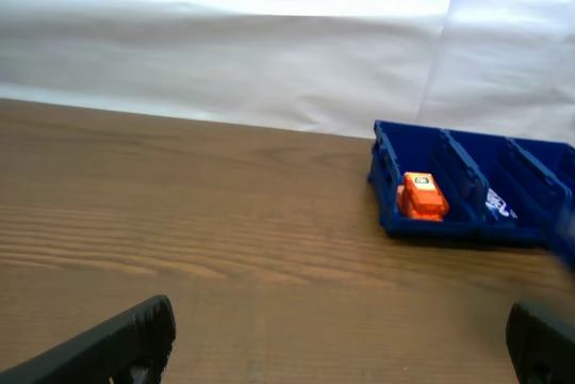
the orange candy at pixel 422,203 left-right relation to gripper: right
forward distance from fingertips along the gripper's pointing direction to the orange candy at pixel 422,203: 269 mm
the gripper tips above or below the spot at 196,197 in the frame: below
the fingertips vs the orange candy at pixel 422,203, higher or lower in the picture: lower
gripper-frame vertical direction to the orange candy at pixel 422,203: down
